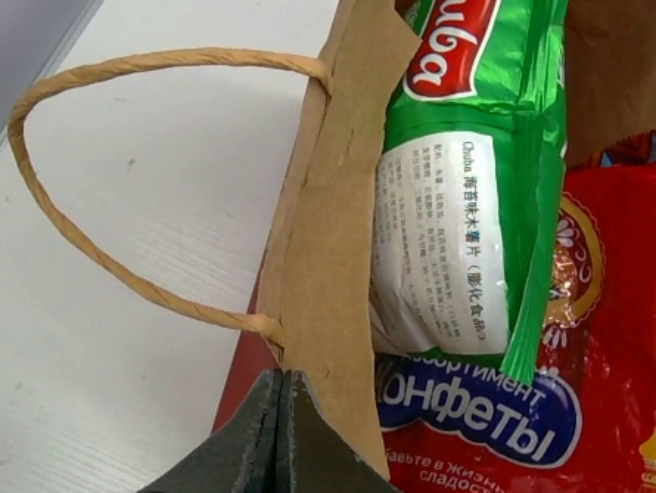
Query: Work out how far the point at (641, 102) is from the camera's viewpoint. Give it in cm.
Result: 25.1 centimeters
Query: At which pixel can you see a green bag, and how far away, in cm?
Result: (470, 145), 17.3 centimeters
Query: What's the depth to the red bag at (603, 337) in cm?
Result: 26.0 centimeters
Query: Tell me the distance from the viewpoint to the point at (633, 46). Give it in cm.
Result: 24.8 centimeters
